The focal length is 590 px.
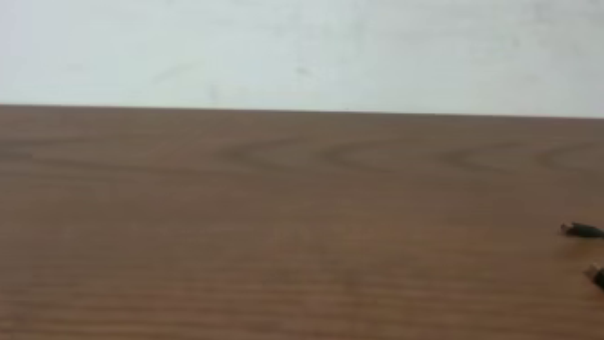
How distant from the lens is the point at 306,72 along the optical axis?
0.609 metres

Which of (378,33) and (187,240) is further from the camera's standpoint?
(378,33)

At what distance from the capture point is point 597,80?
2.001 feet

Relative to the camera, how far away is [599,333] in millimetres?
333

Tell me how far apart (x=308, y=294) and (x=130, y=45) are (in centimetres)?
34.6

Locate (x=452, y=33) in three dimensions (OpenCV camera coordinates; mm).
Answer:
(153, -139, 588)

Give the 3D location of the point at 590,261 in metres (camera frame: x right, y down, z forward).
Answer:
(0.208, 0.066, 0.395)

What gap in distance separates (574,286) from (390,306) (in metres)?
0.129

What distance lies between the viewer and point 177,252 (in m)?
0.409

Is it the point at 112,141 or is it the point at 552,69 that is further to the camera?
the point at 552,69

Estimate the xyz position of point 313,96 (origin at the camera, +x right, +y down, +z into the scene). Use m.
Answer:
(0.014, -0.076, 0.621)

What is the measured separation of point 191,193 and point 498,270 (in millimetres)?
243

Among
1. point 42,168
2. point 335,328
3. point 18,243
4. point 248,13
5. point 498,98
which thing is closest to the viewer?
point 335,328

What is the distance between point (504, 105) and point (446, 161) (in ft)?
0.469

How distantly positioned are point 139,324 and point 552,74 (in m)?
0.488

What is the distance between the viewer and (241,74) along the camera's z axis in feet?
2.005

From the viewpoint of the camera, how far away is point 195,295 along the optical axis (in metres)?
0.369

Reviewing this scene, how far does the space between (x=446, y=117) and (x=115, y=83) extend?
13.33 inches

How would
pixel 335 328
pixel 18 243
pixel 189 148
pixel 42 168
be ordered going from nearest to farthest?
pixel 335 328, pixel 18 243, pixel 42 168, pixel 189 148

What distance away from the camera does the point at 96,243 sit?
16.43 inches

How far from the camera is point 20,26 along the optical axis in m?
0.592

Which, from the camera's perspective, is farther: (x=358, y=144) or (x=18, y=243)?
(x=358, y=144)

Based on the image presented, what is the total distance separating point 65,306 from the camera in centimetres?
36.2
